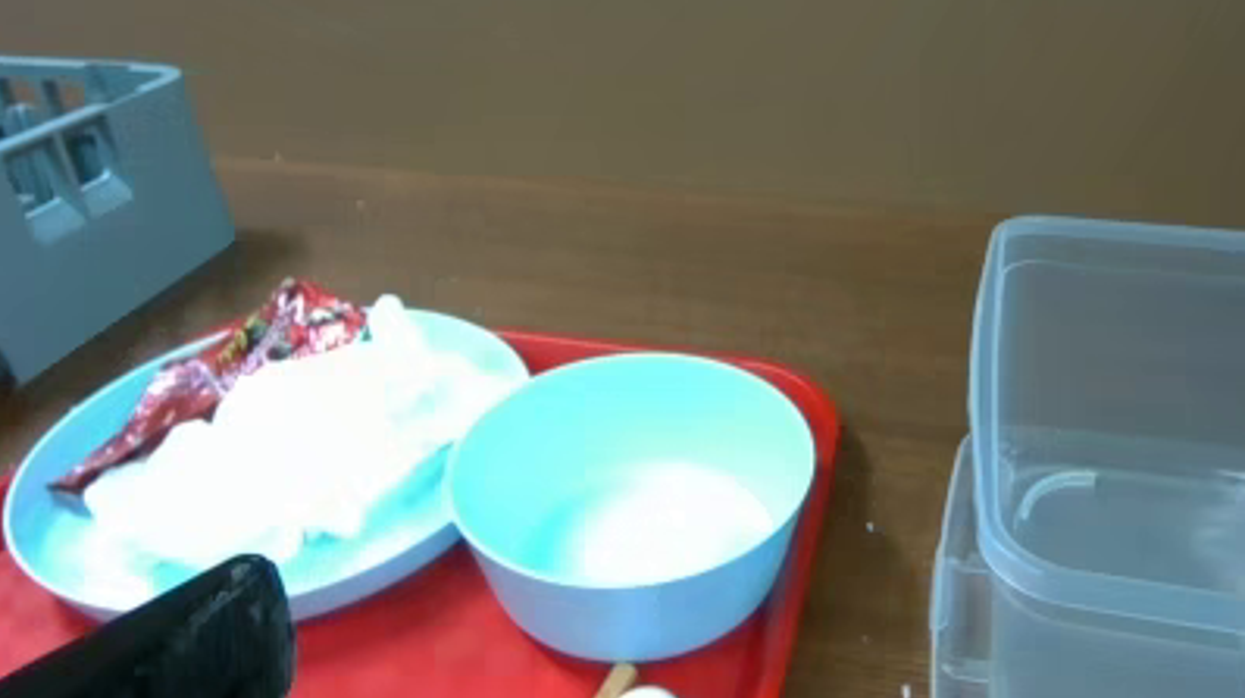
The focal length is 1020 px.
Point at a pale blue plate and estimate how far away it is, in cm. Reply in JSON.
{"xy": [79, 564], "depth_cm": 34.3}
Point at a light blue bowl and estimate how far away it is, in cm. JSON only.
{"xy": [630, 477], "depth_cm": 38.5}
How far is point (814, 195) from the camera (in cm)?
64.3
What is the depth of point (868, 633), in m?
0.33
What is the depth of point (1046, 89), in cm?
58.6
